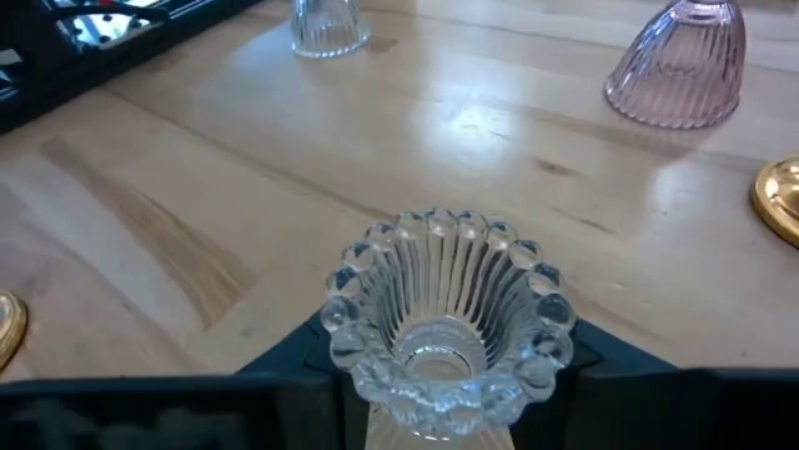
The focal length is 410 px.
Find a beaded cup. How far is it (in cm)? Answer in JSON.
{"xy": [437, 294], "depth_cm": 9.9}
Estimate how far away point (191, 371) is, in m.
0.16
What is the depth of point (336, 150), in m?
0.24
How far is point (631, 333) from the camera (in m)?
0.15
